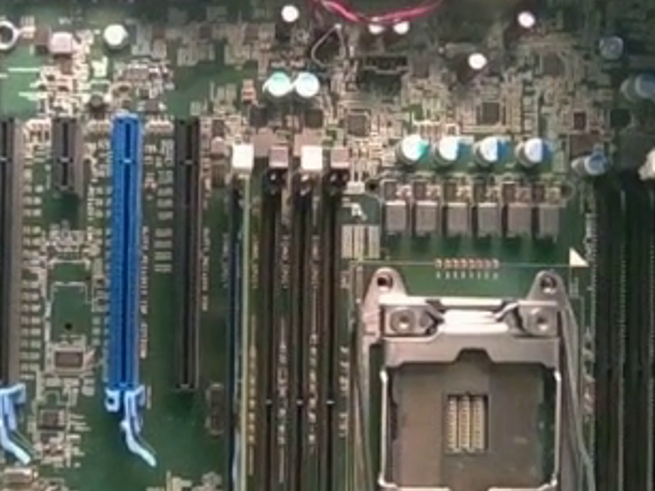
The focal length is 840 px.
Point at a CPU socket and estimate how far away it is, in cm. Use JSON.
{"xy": [466, 457], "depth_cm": 28.3}
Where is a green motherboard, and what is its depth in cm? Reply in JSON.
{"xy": [451, 156], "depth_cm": 28.1}
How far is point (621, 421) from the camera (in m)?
0.285
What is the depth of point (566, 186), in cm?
28.8
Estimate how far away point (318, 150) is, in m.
0.271
